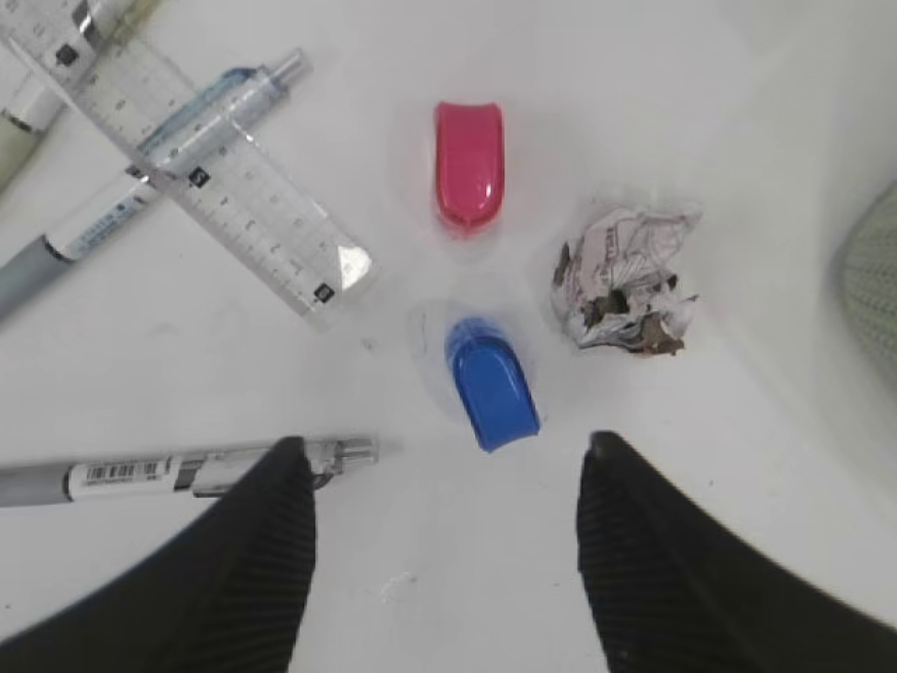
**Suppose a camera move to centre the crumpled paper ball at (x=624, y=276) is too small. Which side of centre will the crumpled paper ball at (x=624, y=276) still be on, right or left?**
right

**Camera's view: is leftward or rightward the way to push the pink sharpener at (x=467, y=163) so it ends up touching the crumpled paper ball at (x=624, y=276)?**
rightward

